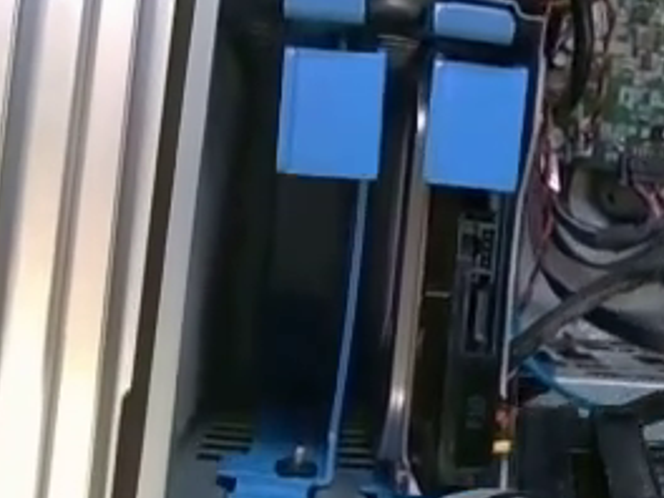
Please report the distance between the lens and the dark flat slab at pixel (461, 287). Report lengths in cm. A rough figure will do. Don't use digits.
Twenty-one centimetres
Please report the distance between the lens and the spot at pixel (44, 277). Report lengths in cm. A rough figure will do. Don't use digits.
Thirty-six centimetres
Please report the distance between the lens and the spot at pixel (476, 401). Report lengths in cm. A rough figure will do. Don't use digits.
Twenty-one centimetres
Please report the distance between the lens and the spot at pixel (61, 162). Report lengths in cm. A rough figure will do. Don't use digits.
Thirty-six centimetres
